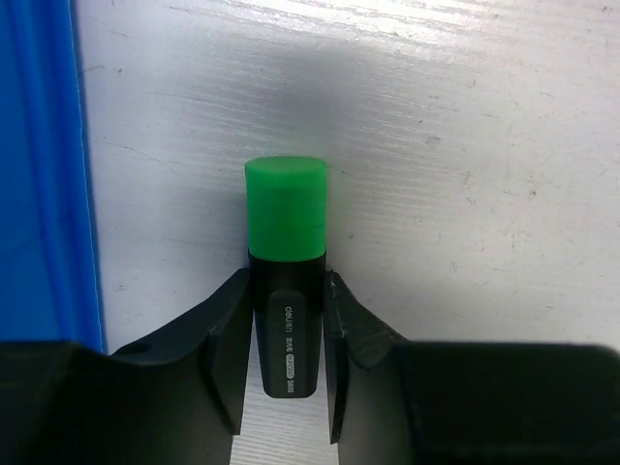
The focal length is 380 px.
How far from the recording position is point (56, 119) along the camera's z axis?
0.117 m

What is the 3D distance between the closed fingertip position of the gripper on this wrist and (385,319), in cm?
4.4

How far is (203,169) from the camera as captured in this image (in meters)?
0.133

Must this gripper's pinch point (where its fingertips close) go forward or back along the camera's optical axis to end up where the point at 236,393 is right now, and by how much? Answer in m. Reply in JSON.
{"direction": "back", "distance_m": 0.028}

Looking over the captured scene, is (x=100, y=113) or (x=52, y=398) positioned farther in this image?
(x=100, y=113)

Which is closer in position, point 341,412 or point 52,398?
point 52,398

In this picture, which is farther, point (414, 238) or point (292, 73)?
point (414, 238)

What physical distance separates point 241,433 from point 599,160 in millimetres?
194

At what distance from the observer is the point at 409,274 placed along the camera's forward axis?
14.8cm

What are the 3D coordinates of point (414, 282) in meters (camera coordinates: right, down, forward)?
(0.044, 0.018, 0.150)

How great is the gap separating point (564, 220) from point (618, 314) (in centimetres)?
5.2

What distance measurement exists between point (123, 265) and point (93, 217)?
0.074ft

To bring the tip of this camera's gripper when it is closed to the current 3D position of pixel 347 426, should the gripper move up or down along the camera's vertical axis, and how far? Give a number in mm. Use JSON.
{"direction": "down", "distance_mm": 25}

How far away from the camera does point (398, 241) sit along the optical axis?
5.59 inches

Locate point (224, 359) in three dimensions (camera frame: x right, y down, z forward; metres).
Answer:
(-0.021, 0.033, 0.100)

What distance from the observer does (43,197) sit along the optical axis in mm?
118

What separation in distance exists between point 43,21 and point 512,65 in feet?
0.449

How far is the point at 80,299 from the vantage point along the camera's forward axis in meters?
0.150

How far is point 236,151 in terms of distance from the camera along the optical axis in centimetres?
13.0

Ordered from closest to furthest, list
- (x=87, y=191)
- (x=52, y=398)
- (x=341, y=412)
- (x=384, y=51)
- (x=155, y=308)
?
(x=52, y=398) → (x=341, y=412) → (x=384, y=51) → (x=87, y=191) → (x=155, y=308)

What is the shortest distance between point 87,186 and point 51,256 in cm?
2.8

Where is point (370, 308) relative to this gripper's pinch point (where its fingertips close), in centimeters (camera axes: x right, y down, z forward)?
(3.3, 1.3, 0.7)

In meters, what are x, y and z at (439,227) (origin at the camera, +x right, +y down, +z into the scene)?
(0.050, -0.003, 0.139)

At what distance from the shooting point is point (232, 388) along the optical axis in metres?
0.113

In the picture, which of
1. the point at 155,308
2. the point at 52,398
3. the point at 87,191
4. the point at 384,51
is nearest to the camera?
the point at 52,398

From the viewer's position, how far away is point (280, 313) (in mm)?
136

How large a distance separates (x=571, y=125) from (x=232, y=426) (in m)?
0.142
